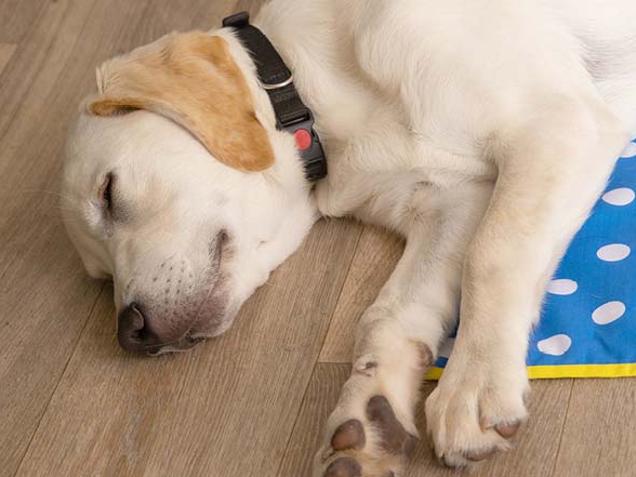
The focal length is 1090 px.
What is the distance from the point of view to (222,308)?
2.29 meters

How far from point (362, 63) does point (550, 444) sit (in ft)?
2.91

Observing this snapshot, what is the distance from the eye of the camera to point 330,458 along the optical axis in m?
1.92

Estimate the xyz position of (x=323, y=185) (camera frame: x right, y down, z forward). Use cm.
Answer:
(1, -12, 249)

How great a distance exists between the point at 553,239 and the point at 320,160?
0.57 m

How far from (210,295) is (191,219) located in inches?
6.5

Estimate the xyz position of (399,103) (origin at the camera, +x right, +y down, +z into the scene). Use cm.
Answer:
(17, -29, 231)

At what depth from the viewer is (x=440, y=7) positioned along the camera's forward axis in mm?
2305

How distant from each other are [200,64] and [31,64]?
1191 millimetres

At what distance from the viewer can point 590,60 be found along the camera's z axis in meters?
2.43

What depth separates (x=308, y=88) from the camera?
240 centimetres

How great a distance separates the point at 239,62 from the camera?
242 cm

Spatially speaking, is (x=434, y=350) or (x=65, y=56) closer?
(x=434, y=350)

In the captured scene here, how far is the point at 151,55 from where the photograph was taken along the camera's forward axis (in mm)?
2391

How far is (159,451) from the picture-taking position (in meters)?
2.16

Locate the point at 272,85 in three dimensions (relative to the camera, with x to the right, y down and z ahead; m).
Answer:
(-0.10, -0.34, 2.41)

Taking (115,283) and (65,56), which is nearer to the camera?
(115,283)

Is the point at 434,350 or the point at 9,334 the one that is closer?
the point at 434,350

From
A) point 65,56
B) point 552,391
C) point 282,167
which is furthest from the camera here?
point 65,56

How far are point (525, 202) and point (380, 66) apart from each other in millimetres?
429

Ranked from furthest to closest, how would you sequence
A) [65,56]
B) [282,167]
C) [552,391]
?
1. [65,56]
2. [282,167]
3. [552,391]

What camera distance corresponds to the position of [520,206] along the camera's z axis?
2139mm

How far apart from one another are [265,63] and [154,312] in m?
0.61
